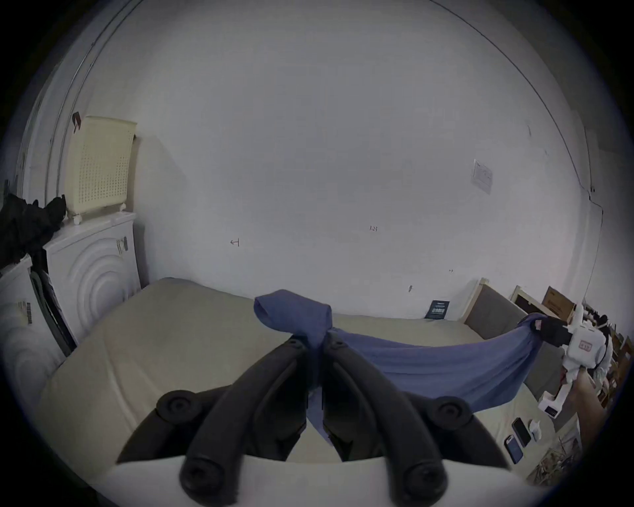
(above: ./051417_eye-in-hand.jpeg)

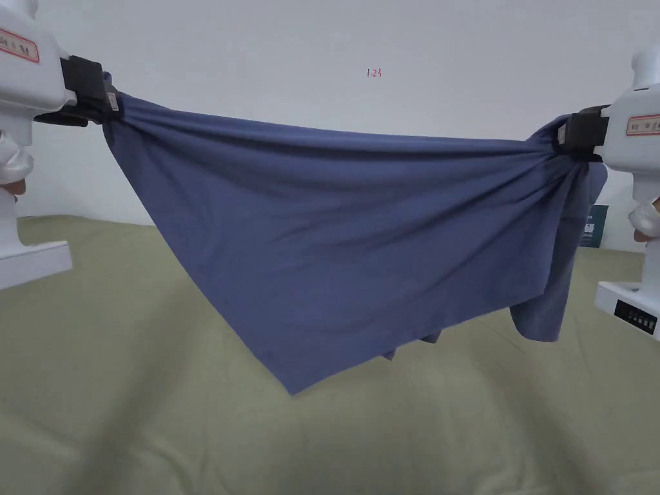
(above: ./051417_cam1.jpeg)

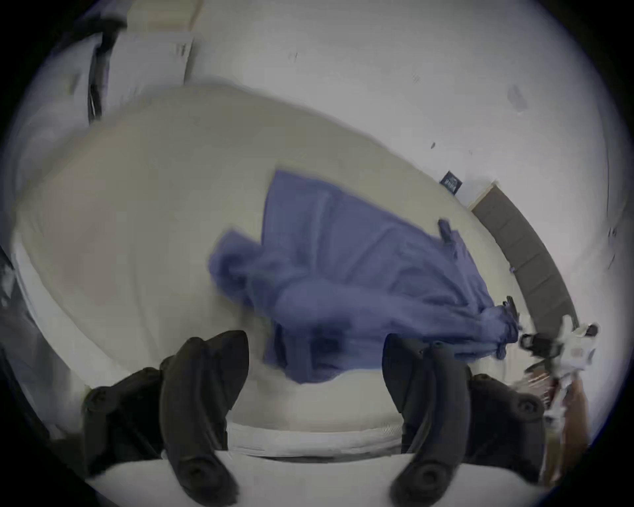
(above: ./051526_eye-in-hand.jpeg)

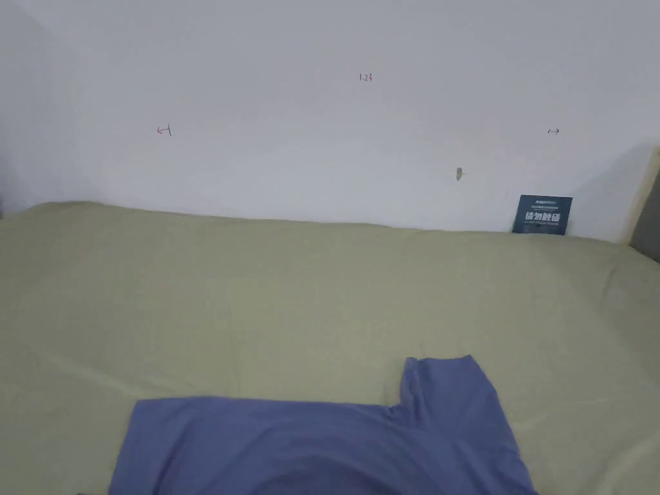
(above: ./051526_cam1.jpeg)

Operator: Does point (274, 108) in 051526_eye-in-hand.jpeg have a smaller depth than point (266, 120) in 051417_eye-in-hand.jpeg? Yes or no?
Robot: Yes
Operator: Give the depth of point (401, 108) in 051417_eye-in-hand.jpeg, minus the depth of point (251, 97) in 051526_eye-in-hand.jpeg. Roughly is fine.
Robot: 92 mm
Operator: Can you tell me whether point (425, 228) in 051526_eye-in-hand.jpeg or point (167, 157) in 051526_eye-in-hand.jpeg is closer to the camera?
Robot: Point (167, 157) in 051526_eye-in-hand.jpeg
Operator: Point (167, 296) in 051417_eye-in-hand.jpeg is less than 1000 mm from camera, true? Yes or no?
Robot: Yes
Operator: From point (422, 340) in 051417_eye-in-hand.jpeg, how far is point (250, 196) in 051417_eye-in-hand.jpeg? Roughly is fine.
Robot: 1100 mm
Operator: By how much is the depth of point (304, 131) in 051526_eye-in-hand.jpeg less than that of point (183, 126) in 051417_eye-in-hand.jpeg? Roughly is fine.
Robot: 141 mm
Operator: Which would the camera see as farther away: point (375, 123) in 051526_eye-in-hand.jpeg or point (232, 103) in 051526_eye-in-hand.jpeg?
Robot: Point (375, 123) in 051526_eye-in-hand.jpeg
